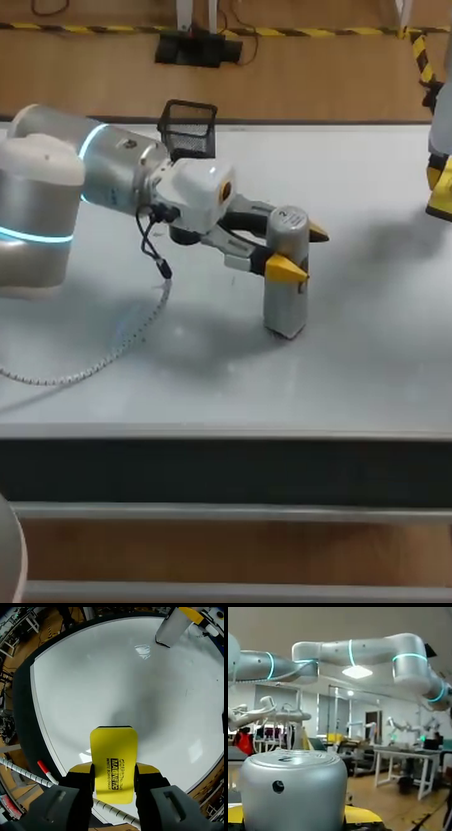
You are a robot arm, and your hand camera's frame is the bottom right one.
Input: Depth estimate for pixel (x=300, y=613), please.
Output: about 2.05 m
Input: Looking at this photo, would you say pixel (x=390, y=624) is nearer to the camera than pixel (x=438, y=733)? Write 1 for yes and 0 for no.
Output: 1
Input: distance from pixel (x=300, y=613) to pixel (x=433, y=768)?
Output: about 3.57 m
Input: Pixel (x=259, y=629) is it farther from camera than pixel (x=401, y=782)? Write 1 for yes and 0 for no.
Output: 0
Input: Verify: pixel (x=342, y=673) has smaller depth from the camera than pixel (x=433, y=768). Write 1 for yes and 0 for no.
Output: 0
